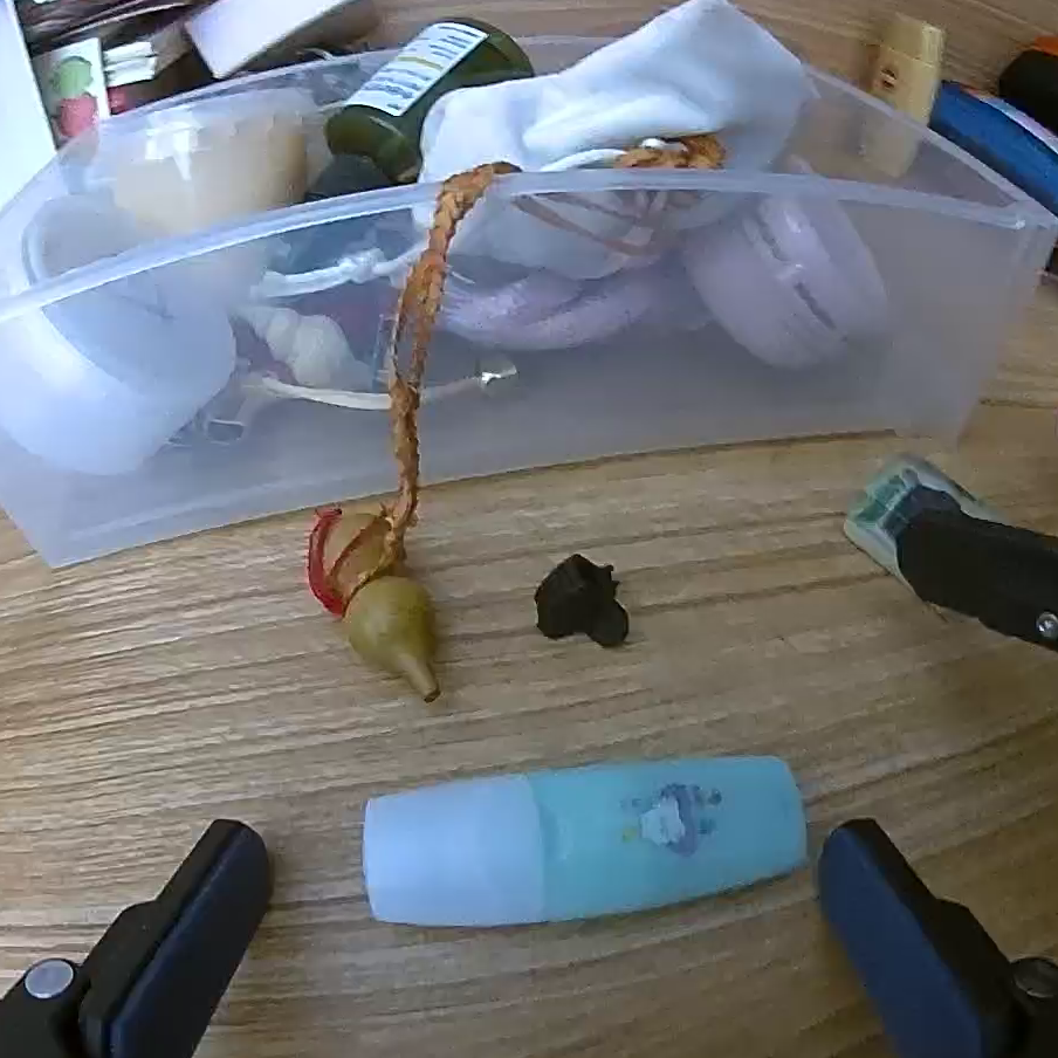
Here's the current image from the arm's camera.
<question>How far does the gourd charm at (391, 624) lie from the point of view of this shot? Measure in inches.</question>
<answer>about 5.0 in</answer>
<question>Quick one: depth of the tile at (883, 495)? Measure in inches.</question>
<answer>about 6.1 in</answer>
<question>In the real world, how wide is the black clip at (578, 606)? Measure in inches.</question>
<answer>about 0.7 in</answer>
<question>For this photo, is the black clip at (578, 606) or the light blue bottle at (584, 840) closer to the camera?</question>
<answer>the light blue bottle</answer>
